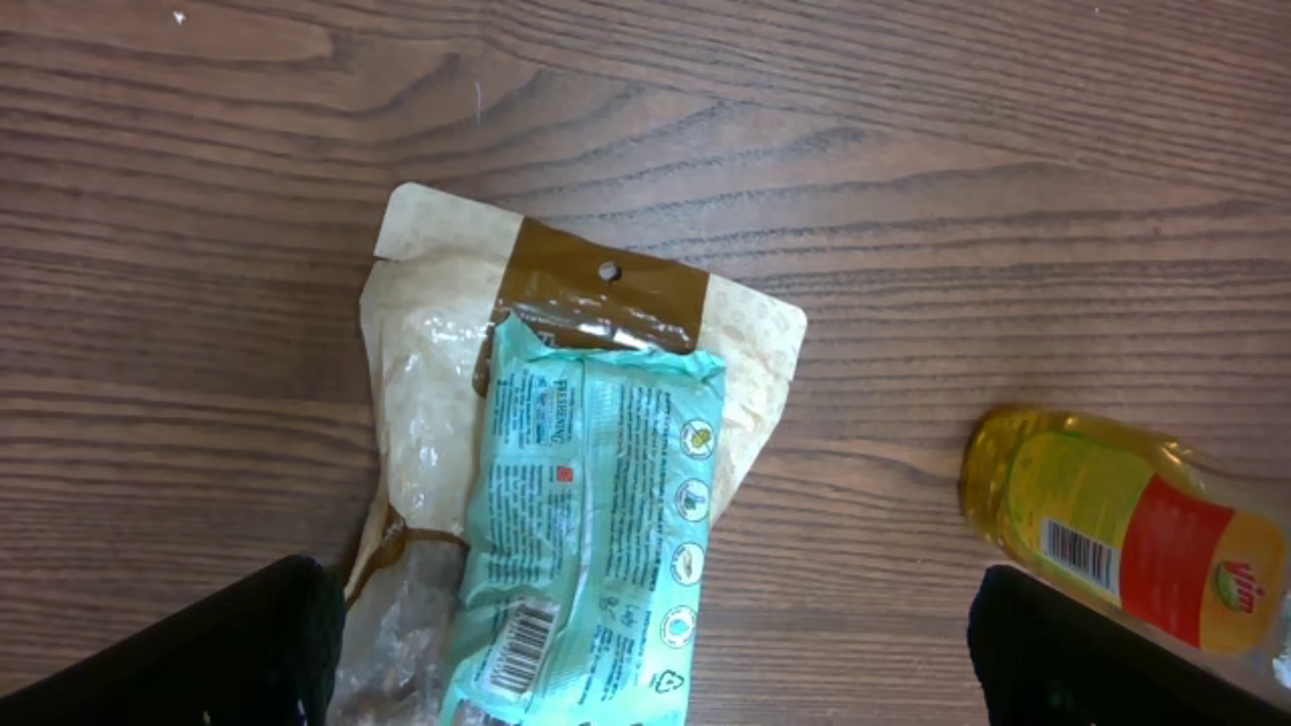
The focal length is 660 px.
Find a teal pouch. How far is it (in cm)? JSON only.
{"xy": [571, 652], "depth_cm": 19.7}
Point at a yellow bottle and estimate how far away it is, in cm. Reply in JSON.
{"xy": [1096, 501], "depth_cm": 21.5}
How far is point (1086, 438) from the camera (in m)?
0.231
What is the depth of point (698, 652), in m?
0.265
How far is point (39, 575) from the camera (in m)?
0.218
